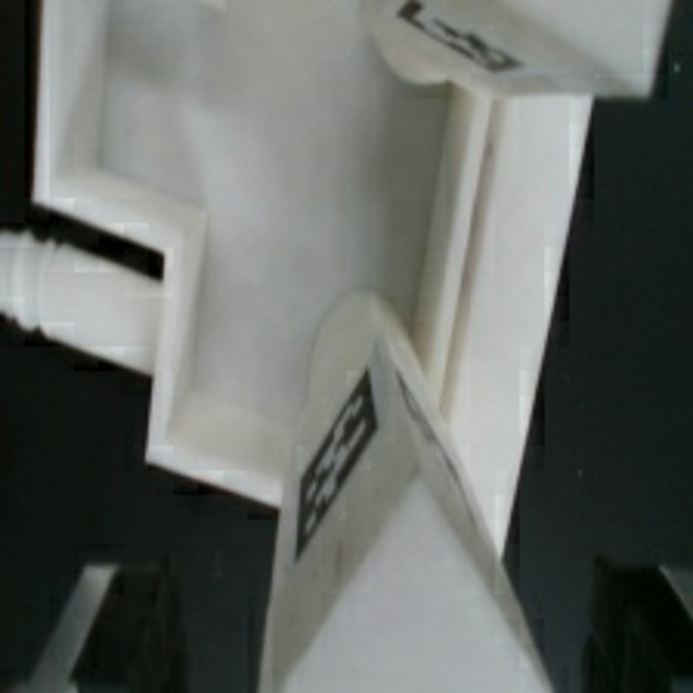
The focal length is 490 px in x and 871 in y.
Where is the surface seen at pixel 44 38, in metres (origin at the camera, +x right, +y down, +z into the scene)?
(-0.069, -0.038, 0.110)

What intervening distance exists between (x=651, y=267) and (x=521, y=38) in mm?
114

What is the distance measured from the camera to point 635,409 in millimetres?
161

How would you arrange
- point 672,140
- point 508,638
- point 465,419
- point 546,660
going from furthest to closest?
1. point 546,660
2. point 672,140
3. point 465,419
4. point 508,638

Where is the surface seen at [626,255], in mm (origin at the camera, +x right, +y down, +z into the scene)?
(86, -15, 153)

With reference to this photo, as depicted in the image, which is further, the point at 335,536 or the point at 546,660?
the point at 546,660

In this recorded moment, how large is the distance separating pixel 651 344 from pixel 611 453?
0.076 ft

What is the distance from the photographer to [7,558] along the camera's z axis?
15.6 centimetres

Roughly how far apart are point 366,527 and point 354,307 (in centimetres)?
7.3

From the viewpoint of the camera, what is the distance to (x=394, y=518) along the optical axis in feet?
0.21

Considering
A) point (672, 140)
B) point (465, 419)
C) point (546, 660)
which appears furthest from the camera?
point (546, 660)

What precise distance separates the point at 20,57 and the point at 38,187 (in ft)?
0.12

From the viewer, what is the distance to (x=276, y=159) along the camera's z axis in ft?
0.46

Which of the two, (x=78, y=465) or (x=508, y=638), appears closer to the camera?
(x=508, y=638)

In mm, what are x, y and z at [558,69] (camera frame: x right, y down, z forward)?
(29, -22, 69)

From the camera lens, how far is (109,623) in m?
0.07

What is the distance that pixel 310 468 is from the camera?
10.4 centimetres

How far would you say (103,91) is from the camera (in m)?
0.14

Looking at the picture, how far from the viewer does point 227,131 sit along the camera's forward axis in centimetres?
13.9

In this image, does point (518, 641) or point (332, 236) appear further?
point (332, 236)

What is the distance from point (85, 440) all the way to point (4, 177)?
1.89 inches

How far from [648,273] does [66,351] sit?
0.18 m

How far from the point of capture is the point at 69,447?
0.497 ft
